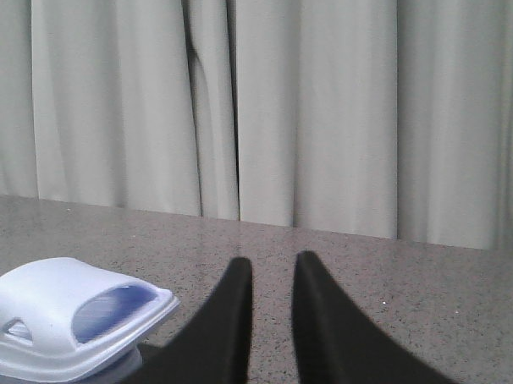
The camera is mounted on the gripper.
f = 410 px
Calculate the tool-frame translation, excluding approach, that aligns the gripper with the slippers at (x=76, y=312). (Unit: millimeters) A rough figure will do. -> left: 126, down: 109
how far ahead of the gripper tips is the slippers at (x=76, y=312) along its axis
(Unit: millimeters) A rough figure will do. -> 124
